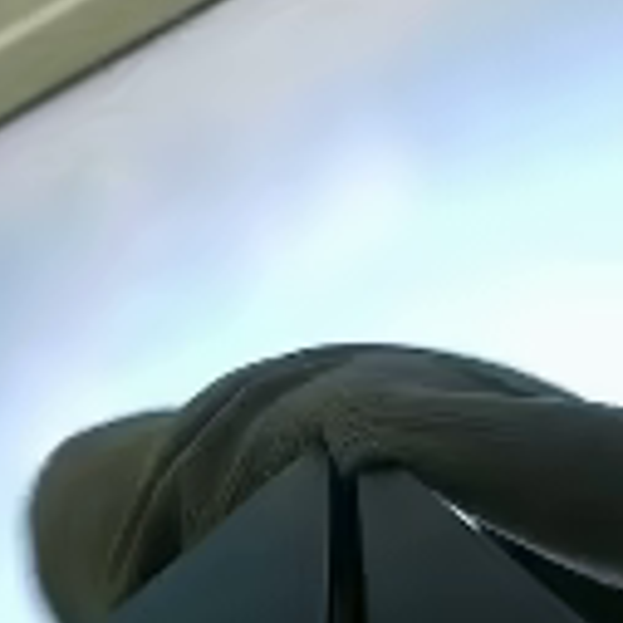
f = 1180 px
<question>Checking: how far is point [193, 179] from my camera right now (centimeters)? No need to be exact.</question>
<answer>It's 62 centimeters away.</answer>
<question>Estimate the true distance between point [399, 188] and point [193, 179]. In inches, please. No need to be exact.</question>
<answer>Around 5 inches, point to point.</answer>
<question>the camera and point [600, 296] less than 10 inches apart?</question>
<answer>no</answer>
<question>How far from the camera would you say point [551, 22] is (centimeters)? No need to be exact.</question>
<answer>Maybe 58 centimeters.</answer>
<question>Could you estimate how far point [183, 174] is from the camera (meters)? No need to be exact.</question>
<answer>Approximately 0.63 meters.</answer>
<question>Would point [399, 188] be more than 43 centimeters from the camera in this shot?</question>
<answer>yes</answer>
